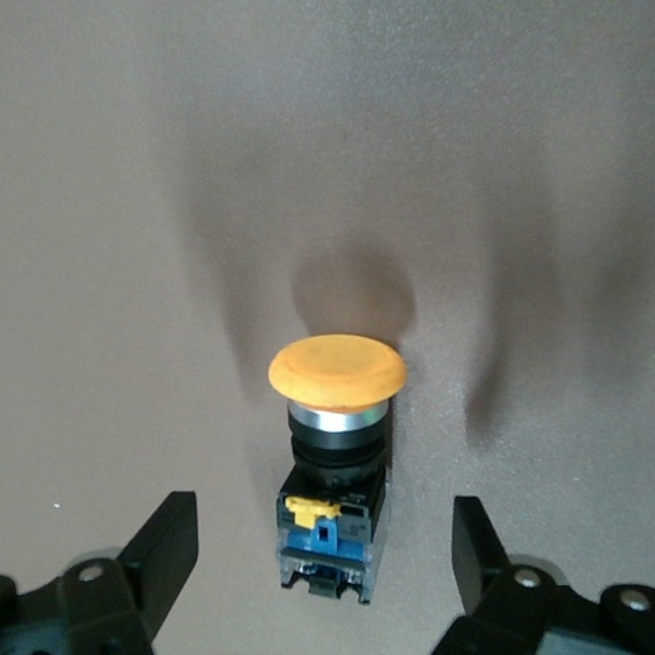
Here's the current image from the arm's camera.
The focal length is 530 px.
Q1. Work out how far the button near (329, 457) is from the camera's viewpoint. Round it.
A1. Estimated at 0.14 m.

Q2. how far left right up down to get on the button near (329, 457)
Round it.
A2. The move is 0.00 m right and 0.03 m up.

